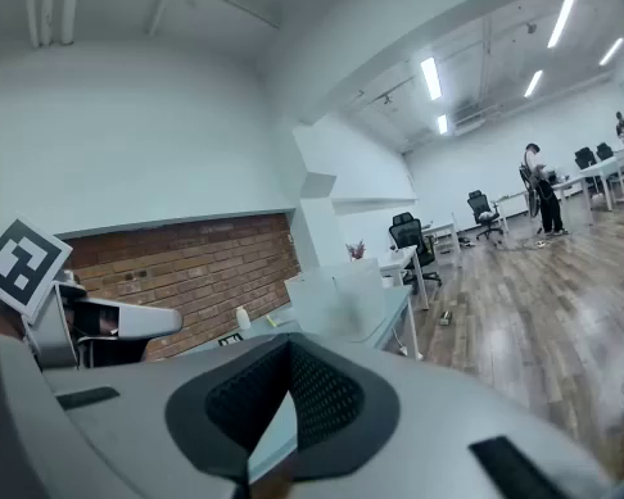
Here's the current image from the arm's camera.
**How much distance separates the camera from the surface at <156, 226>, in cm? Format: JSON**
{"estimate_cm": 79.5}

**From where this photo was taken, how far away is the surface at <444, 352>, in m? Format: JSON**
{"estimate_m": 1.312}

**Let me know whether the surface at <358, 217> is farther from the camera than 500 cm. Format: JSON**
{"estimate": false}

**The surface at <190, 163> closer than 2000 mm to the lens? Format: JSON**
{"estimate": true}

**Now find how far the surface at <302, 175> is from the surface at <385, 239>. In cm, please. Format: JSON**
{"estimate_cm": 202.4}

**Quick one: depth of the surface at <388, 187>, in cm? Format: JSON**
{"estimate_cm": 316.5}

